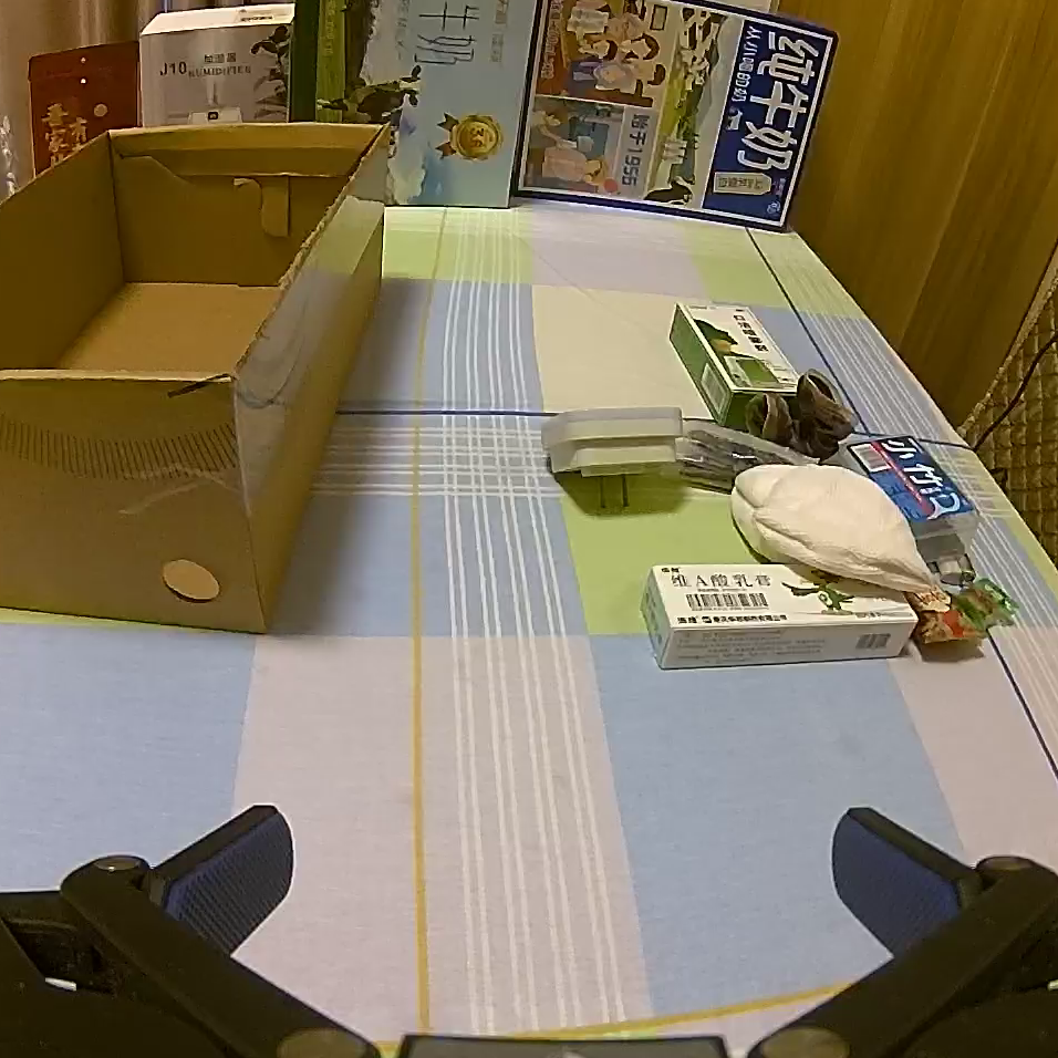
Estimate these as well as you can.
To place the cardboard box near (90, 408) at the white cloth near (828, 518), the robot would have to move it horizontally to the right in the image.
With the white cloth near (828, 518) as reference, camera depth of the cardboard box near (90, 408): closer.
